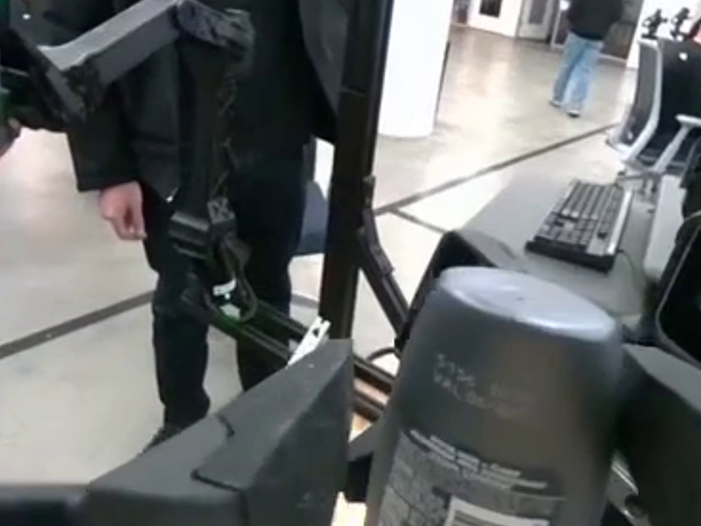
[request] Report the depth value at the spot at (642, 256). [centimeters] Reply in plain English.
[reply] The spot at (642, 256) has a depth from the camera of 108.5 centimeters.
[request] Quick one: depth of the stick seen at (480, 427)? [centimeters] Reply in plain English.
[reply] The z-distance from the camera to the stick seen at (480, 427) is 8.7 centimeters.
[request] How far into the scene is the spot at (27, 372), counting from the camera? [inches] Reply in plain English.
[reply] The spot at (27, 372) appears at a camera distance of 80.2 inches.
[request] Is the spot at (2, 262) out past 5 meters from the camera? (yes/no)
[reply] no
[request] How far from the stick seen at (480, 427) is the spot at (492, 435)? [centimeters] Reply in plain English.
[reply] Straight-line distance, the spot at (492, 435) to the stick seen at (480, 427): 0.2 centimeters.
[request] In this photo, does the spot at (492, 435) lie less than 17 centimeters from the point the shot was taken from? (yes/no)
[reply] yes
